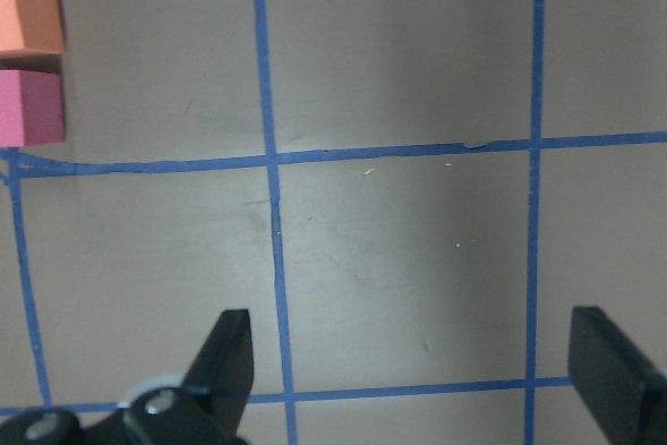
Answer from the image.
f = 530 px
Operator: In the wrist view, how should the gripper be shifted to sit in line with the orange block?
Robot: 28.5 centimeters to the left and 10.7 centimeters up
Operator: The orange block: still ahead of the fingertips after they advance 50 centimeters in the direction they face?
Robot: no
